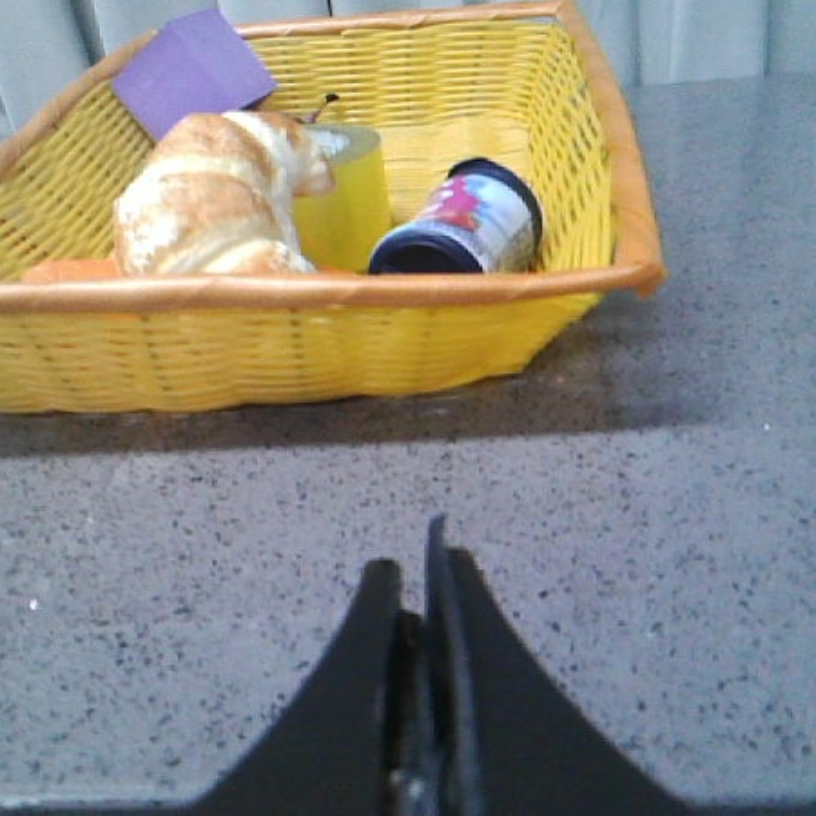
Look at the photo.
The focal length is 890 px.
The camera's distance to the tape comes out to 38.3 centimeters.
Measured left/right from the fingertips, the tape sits 3.0 centimeters left.
